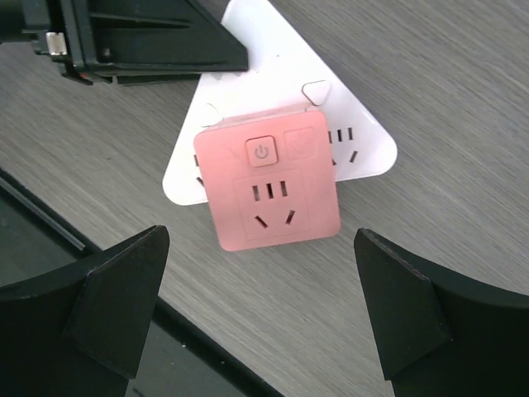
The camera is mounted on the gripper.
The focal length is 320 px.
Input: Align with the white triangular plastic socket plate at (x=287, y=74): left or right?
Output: Confirmed: right.
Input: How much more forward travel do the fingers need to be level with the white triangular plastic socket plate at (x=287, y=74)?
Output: About 0.097 meters along the axis.
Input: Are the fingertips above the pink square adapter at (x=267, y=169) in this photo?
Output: No.
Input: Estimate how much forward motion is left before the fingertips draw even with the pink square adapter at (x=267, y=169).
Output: Something like 0.032 meters.
